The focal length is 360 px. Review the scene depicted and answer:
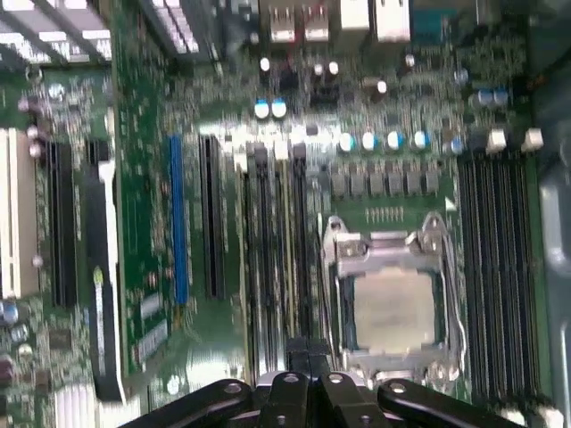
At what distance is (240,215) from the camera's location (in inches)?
7.66

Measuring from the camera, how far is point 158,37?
0.551 ft

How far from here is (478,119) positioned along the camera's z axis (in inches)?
7.95

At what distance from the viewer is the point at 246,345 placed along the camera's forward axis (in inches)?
7.62

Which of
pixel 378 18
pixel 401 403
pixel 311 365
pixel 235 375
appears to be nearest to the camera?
pixel 401 403

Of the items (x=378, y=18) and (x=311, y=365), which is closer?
(x=311, y=365)

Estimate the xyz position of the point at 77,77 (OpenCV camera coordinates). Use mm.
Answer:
(-117, -80, 197)

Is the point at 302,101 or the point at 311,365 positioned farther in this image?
the point at 302,101

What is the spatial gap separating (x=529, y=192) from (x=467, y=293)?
0.069 meters

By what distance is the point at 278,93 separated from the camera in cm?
19.9

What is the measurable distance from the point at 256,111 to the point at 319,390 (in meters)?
0.142

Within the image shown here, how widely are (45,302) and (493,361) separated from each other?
251 mm

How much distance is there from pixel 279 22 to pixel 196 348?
181mm

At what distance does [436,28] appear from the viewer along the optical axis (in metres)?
0.197

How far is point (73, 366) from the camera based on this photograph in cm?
19.2

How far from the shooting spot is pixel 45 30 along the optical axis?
0.536ft

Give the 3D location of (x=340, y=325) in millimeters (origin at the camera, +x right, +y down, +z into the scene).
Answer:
(31, 58, 193)

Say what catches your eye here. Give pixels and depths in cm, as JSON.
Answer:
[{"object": "socket", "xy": [392, 307], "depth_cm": 19.1}]
